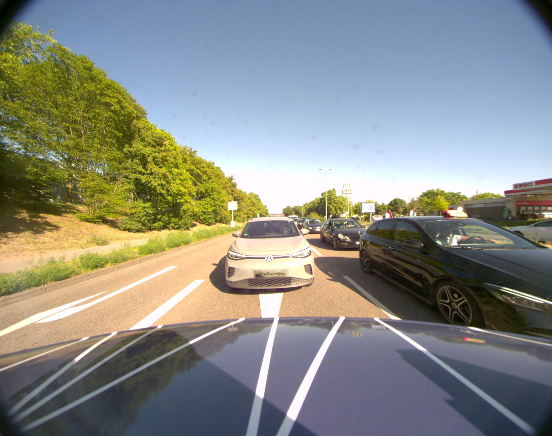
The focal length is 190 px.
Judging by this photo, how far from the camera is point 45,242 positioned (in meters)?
9.24

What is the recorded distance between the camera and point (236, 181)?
150ft

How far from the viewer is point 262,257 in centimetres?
376

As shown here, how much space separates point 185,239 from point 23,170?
8.08 metres

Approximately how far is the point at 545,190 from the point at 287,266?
4934 cm

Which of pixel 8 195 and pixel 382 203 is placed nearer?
pixel 8 195

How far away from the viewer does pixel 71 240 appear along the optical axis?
10223 millimetres

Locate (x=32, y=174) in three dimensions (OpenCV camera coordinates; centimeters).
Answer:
(-1331, -250, 1053)

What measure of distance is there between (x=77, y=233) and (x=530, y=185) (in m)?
49.2

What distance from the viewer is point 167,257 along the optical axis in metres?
9.28

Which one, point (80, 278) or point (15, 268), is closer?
point (80, 278)

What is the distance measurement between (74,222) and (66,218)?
1.60 ft

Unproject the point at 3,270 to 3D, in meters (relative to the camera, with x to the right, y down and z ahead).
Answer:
(-8.56, 1.58, 6.07)

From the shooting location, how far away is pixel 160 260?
8773 millimetres

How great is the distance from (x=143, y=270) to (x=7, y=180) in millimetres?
9333

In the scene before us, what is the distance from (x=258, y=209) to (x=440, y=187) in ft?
213

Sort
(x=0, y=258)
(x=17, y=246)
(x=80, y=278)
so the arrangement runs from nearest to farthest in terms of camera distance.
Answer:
(x=80, y=278) < (x=0, y=258) < (x=17, y=246)

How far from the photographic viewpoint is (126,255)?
24.1 feet

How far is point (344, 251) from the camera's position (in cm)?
933

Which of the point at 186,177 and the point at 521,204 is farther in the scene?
the point at 521,204

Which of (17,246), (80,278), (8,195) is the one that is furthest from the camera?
(8,195)

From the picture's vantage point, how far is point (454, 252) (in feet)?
12.9

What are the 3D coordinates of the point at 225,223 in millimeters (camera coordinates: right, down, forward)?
(-11038, 657, 41336)
